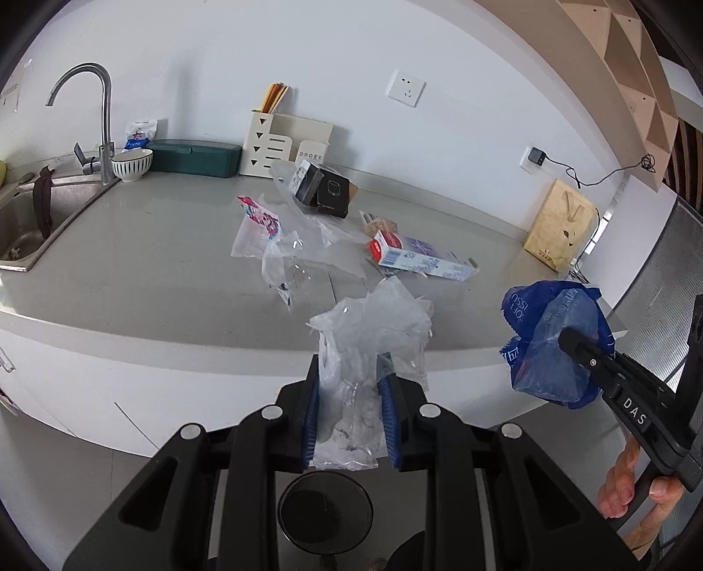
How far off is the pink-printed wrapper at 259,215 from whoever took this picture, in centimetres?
It's about 36.7 cm away.
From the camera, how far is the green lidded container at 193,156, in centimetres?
That's 50.4 cm.
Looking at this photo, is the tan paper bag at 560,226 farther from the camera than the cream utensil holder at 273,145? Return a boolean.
true
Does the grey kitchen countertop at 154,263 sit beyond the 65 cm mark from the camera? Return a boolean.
false
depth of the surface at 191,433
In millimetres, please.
Approximately 61 mm.
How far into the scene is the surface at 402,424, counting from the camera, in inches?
Depth: 2.9 in.
